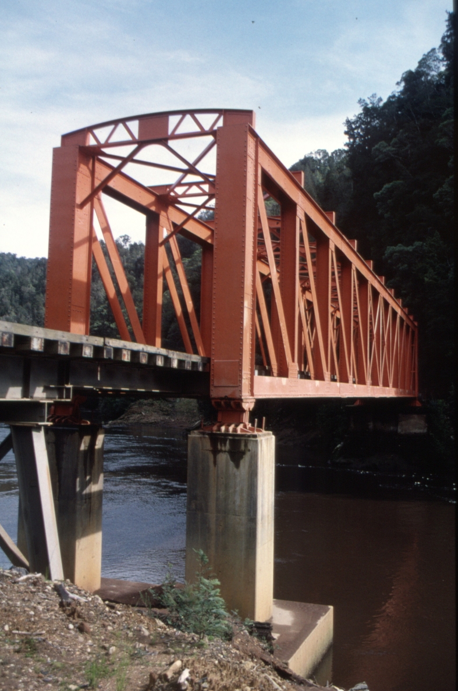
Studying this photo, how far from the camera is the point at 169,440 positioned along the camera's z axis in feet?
166

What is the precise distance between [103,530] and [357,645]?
35.1ft

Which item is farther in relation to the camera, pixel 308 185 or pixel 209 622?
pixel 308 185

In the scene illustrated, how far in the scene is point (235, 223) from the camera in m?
11.0

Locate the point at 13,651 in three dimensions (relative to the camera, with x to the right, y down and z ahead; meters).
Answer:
(-2.26, 3.20, 6.33)

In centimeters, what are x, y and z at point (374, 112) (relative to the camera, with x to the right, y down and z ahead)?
(1646, -2638, 6840)

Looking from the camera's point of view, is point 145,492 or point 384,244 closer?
point 145,492

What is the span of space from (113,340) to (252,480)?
130 inches

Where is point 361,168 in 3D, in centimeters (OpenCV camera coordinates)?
(1333, -1780, 6073)

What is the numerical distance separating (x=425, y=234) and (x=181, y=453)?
77.5 ft

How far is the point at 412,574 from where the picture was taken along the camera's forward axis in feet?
56.2

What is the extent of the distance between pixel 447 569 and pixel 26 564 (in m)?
13.5

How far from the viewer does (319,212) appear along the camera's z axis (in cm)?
1606

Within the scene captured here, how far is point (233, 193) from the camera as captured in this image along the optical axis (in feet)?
36.1

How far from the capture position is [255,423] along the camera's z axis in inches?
444

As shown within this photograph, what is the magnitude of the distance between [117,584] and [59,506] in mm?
2089

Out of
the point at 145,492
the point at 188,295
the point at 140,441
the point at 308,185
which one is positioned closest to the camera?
the point at 188,295

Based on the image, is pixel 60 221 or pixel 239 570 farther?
pixel 60 221

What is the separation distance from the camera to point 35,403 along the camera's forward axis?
8.73m

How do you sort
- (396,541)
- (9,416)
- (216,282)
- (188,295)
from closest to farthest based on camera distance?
1. (9,416)
2. (216,282)
3. (188,295)
4. (396,541)

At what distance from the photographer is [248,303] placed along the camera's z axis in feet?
36.7

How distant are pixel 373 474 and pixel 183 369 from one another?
27.2m

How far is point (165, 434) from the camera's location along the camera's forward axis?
56.9m
